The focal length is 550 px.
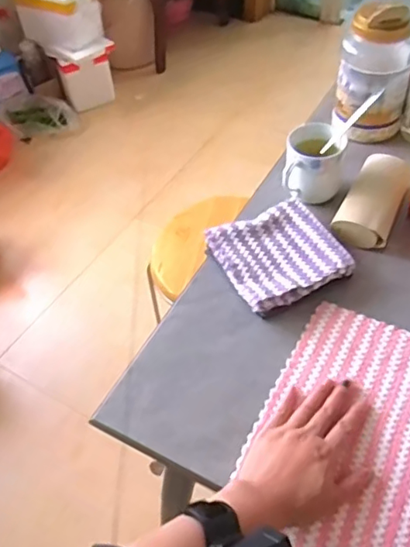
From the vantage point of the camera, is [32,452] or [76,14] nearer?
[32,452]

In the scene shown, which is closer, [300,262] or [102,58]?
[300,262]

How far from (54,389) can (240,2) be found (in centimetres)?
179.5

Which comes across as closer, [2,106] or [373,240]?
[373,240]

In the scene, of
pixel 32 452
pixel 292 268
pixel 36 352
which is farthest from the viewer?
pixel 36 352

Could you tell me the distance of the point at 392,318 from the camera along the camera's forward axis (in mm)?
680

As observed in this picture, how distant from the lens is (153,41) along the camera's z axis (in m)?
2.08

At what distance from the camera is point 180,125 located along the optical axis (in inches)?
75.73

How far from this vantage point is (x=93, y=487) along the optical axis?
44.64 inches

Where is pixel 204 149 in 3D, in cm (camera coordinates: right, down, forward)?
(-0.2, -40.7, 182.1)

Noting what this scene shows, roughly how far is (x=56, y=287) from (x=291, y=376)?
3.410 feet

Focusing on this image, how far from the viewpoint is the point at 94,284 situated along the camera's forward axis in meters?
1.50

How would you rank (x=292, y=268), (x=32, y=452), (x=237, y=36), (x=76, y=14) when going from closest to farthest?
(x=292, y=268)
(x=32, y=452)
(x=76, y=14)
(x=237, y=36)

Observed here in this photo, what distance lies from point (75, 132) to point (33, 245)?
504mm

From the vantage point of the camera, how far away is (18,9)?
6.142ft

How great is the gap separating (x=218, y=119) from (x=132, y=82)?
415 millimetres

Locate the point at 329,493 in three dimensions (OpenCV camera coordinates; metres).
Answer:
(0.114, 0.201, 0.504)

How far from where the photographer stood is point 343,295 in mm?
706

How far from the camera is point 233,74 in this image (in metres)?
2.12

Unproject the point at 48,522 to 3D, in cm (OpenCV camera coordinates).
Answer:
(-31.0, 49.3, 109.7)

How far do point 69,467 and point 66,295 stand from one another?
19.48 inches

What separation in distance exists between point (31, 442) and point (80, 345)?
0.26 meters

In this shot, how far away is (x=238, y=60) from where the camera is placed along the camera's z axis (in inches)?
86.09
